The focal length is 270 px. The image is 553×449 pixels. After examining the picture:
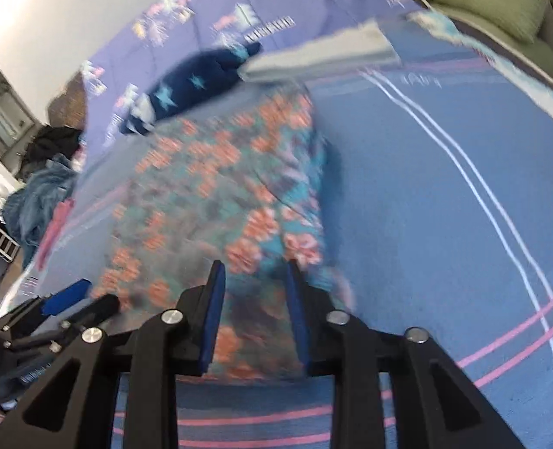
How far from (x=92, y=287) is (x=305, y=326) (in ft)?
0.81

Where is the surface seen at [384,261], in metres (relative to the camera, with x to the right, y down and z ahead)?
(0.060, 0.021, 0.138)

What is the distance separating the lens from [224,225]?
153 mm

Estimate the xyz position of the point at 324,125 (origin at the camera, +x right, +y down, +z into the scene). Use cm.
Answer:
(4.6, -9.1, 23.3)

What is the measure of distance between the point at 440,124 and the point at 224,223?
200 mm

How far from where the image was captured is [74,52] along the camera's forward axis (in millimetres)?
980

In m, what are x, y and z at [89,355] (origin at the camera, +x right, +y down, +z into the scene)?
(-0.051, 0.039, 0.054)

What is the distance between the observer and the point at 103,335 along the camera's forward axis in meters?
0.06

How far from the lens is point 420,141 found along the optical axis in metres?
0.18

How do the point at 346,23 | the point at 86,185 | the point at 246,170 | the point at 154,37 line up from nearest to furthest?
the point at 246,170 → the point at 86,185 → the point at 346,23 → the point at 154,37

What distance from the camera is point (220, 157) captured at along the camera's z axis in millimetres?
211

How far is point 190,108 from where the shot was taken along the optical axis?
442mm

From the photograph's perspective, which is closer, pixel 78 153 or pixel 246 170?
pixel 246 170

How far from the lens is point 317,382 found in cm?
11.1

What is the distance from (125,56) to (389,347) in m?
1.42

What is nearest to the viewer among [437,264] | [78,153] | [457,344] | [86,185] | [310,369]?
[310,369]

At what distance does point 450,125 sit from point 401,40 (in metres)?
0.30

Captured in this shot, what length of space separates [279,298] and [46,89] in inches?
81.89

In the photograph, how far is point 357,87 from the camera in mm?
259

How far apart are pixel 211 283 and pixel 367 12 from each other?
899mm

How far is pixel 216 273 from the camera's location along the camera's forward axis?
0.348 feet

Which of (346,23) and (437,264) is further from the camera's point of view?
(346,23)

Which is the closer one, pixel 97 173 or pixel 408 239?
pixel 408 239
